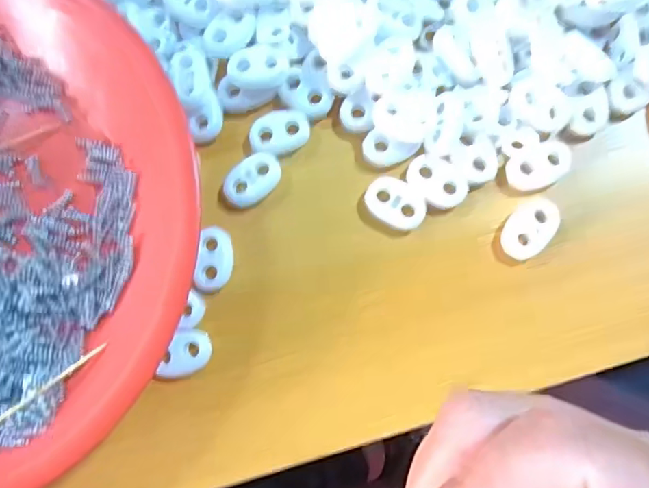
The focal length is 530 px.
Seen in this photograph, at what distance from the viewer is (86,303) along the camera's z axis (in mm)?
190

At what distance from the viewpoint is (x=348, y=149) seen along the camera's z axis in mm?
199

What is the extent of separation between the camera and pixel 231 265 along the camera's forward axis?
7.59 inches

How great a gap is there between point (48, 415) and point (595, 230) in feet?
0.645

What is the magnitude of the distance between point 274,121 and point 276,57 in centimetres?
2.3

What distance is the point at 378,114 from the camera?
188mm

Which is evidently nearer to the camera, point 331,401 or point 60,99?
point 331,401

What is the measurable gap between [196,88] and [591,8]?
144mm

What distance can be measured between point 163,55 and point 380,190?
95 mm

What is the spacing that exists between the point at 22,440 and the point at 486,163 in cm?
18.0

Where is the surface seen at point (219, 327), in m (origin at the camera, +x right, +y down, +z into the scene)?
(-0.038, 0.030, 0.191)

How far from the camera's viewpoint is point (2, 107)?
20.6 centimetres

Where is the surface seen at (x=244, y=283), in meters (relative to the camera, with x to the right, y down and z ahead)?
(-0.029, 0.014, 0.193)

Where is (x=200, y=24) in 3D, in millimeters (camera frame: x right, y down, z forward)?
(-46, -81, 197)

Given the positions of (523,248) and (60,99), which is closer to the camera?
(523,248)

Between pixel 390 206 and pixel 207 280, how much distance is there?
71mm

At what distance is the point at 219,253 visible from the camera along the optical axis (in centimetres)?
19.0

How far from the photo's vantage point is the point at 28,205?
0.198 m

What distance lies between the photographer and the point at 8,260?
0.635 feet

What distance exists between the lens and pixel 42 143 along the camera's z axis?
0.204m
